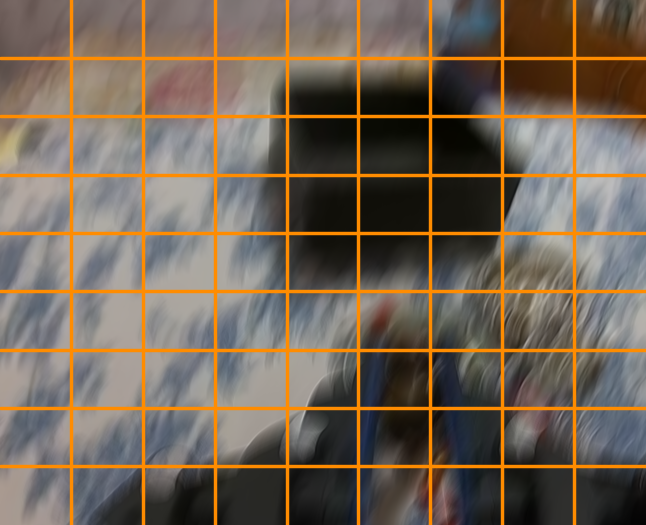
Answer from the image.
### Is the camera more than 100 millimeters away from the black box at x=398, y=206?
Yes.

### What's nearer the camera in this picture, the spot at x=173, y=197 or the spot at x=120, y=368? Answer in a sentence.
The spot at x=120, y=368 is closer to the camera.

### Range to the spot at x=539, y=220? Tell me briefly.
About 298 millimeters.

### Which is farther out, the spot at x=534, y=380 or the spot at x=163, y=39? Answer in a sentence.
The more distant is the spot at x=163, y=39.

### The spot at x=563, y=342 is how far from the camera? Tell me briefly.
197 millimeters.

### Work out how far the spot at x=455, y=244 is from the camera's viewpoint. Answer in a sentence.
That's 274 millimeters.

